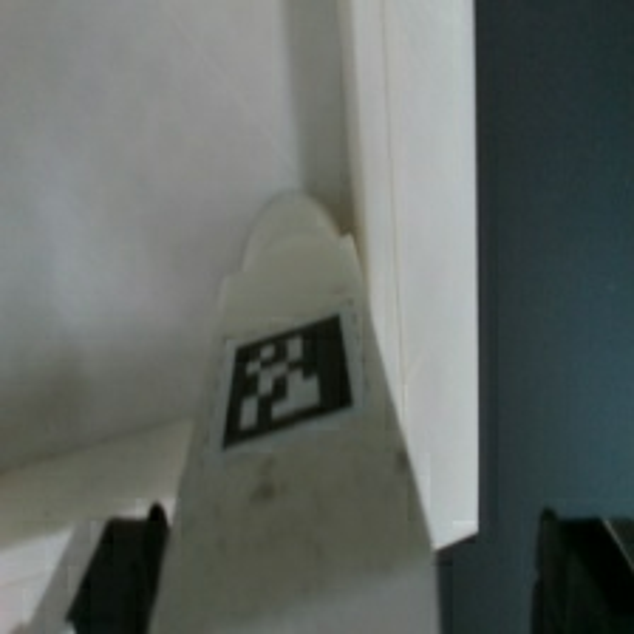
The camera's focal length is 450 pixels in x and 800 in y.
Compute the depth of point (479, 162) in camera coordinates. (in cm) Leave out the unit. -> 14
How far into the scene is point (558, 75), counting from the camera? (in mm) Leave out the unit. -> 136
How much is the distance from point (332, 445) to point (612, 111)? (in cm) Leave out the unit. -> 13
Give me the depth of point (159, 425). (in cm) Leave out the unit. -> 14
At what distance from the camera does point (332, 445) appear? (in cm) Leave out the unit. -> 6
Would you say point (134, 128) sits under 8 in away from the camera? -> yes
